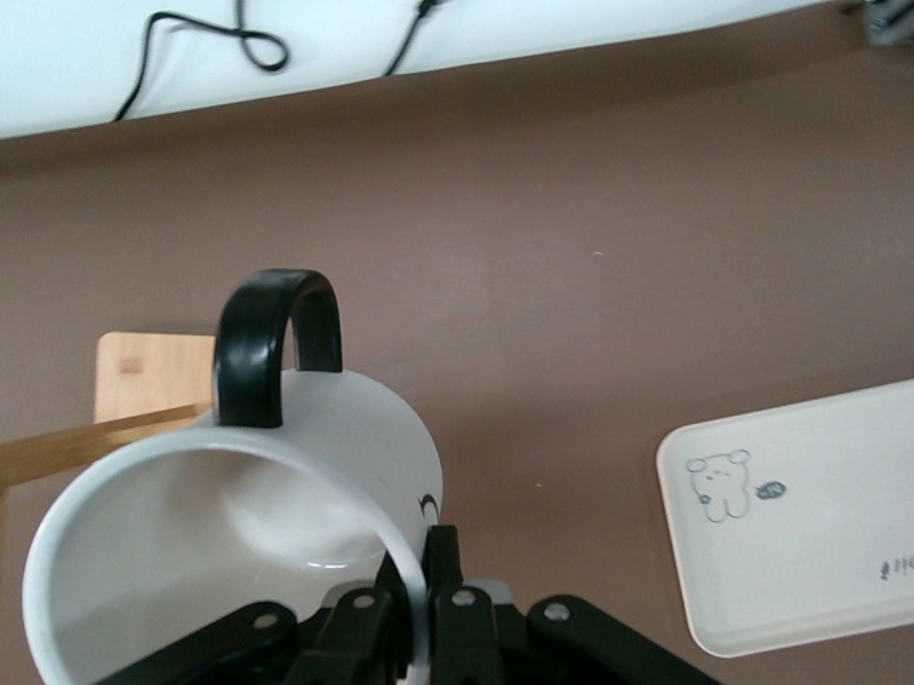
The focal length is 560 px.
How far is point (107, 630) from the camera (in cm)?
14.7
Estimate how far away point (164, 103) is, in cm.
52.6
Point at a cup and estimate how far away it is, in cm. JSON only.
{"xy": [280, 498], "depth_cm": 20.1}
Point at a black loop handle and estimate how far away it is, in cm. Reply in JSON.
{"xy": [277, 296], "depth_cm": 13.1}
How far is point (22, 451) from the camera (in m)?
0.307
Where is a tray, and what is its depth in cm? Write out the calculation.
Pixel: (789, 500)
Edge pixels: (782, 407), (826, 639)
Apparent size = sqrt((826 - 782)^2 + (639 - 407)^2) = 236 px
True size: about 22.1 cm
Depth = focal length * true size / apparent size = 560 * 22.1 / 236 = 52.4 cm
